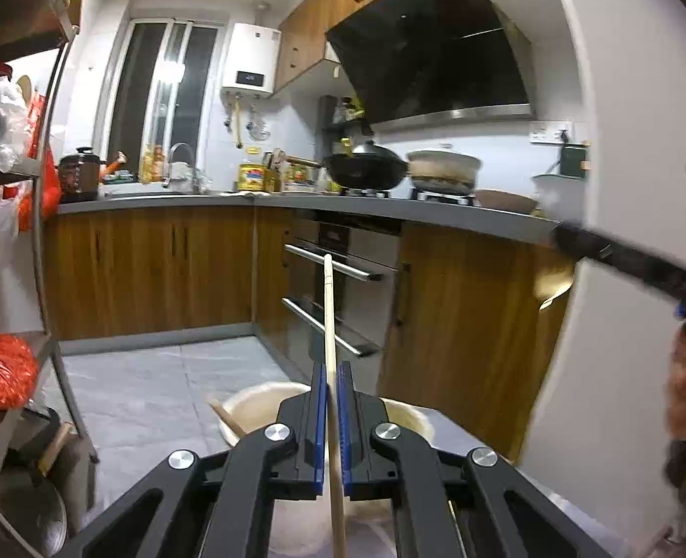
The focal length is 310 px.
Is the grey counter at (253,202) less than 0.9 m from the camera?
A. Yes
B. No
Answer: B
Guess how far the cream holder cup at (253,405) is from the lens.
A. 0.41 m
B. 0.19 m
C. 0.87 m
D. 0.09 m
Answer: B
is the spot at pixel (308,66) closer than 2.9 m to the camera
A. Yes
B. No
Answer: A
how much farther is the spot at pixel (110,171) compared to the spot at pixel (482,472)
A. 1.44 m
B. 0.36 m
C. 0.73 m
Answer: A
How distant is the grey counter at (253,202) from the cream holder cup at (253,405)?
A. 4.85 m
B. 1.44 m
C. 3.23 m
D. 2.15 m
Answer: B
